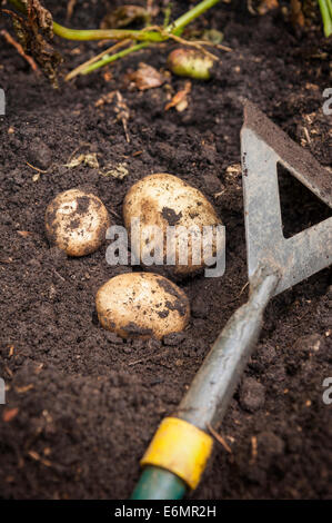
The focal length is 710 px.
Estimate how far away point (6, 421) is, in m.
0.44
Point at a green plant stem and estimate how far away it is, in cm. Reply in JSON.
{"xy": [106, 33], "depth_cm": 62.7}
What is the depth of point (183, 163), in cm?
60.0
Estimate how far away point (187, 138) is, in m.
0.62
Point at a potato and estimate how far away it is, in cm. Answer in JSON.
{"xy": [166, 215], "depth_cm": 54.4}
